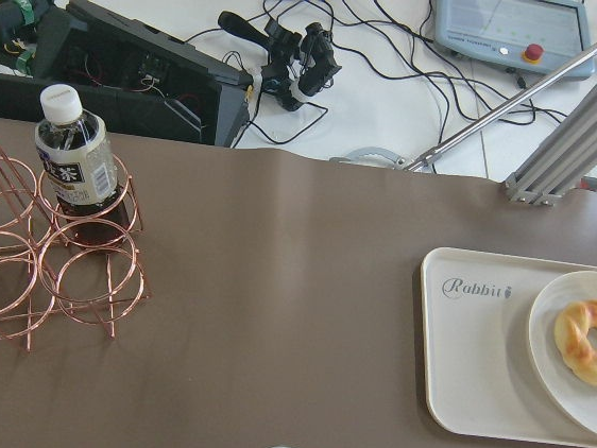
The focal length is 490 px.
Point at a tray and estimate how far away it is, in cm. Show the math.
Pixel: (487, 392)
Endpoints: (507, 256), (510, 439)
Size in the image = √((510 − 507)² + (439 − 256)²) = 183 px
Real size ≈ 22.1 cm
Distance = focal length × real size / size in the image = 490 × 22.1 / 183 = 59.2 cm
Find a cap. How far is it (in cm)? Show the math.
Pixel: (60, 100)
Endpoints: (54, 85), (67, 122)
Size in the image = √((67 − 54)² + (122 − 85)²) = 39 px
Real size ≈ 3.2 cm
Distance = focal length × real size / size in the image = 490 × 3.2 / 39 = 40.2 cm
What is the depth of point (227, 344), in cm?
54.8
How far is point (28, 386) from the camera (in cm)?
51.1
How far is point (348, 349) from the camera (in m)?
0.557
